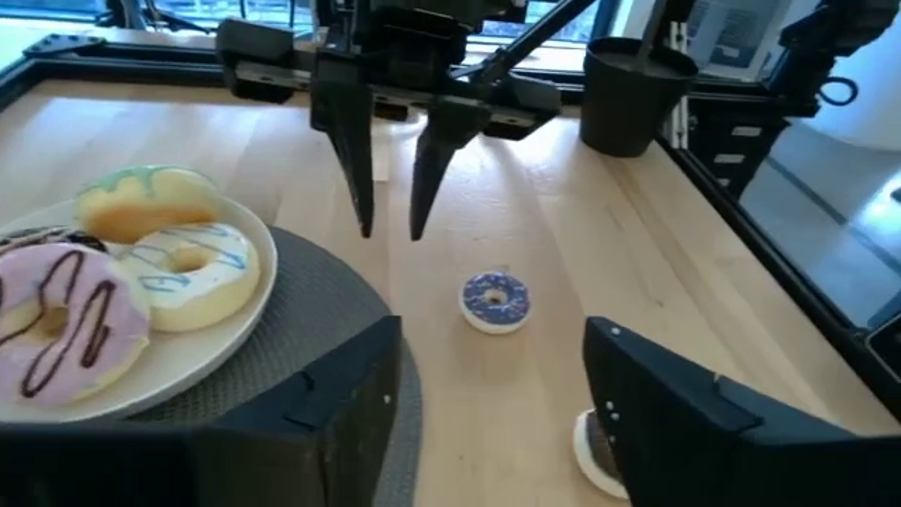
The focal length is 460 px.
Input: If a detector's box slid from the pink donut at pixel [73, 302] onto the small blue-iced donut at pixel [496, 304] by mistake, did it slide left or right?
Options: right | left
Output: right
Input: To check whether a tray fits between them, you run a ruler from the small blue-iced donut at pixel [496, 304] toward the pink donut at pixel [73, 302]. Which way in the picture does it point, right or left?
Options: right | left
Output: left
